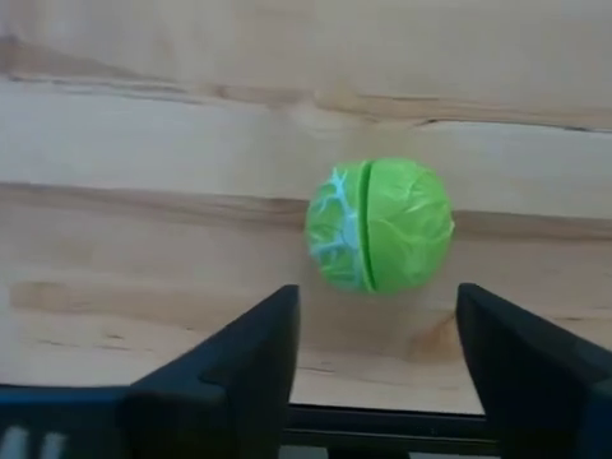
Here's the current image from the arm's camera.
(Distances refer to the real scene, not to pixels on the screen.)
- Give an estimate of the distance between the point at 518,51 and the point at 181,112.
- roughly 13.4 cm
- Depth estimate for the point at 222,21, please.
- 16.2 cm or so.
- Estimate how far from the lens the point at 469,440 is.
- The depth is 18.6 cm.
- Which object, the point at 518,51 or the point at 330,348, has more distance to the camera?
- The point at 330,348, by depth.
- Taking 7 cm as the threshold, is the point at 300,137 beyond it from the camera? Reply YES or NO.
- YES
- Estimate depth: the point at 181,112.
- The depth is 17.1 cm.
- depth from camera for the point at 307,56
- It's 16.1 cm away.
